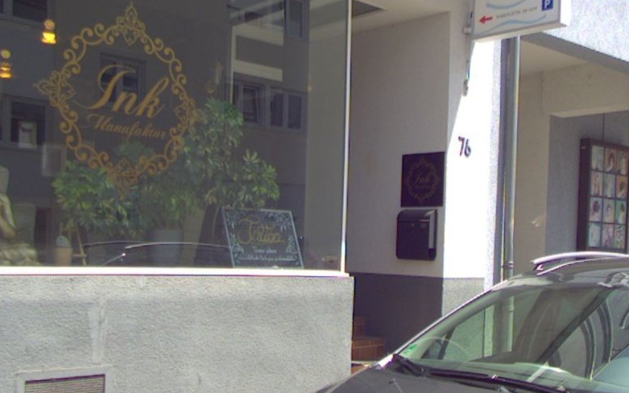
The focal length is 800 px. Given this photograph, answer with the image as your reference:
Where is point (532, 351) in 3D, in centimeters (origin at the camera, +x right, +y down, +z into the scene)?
(126, 86, 463)

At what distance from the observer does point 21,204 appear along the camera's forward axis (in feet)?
19.4

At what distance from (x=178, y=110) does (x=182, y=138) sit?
26 centimetres

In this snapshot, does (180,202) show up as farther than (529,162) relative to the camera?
No

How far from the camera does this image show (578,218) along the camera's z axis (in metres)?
12.3

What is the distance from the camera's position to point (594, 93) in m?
11.3

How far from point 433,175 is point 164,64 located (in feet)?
9.94

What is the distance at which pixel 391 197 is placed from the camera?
26.1ft

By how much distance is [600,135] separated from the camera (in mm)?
12573

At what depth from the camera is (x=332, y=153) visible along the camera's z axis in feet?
27.9

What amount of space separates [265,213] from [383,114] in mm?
2131

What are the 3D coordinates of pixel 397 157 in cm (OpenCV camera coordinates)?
(81, -36, 792)

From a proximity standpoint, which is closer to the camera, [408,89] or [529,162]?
[408,89]

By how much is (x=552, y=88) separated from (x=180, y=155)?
7561mm

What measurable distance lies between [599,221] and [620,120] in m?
1.77

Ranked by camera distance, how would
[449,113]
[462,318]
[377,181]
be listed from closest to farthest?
1. [462,318]
2. [449,113]
3. [377,181]

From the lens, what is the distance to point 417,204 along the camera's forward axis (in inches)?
303

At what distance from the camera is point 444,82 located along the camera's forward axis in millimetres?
7589

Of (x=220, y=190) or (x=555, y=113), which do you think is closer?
(x=220, y=190)

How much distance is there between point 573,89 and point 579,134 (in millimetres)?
1040

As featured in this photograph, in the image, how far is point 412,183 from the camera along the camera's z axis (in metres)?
7.78

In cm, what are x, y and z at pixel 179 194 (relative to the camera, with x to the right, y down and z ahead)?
(-99, -1, 583)

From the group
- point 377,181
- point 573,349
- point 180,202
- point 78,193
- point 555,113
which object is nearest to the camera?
point 573,349
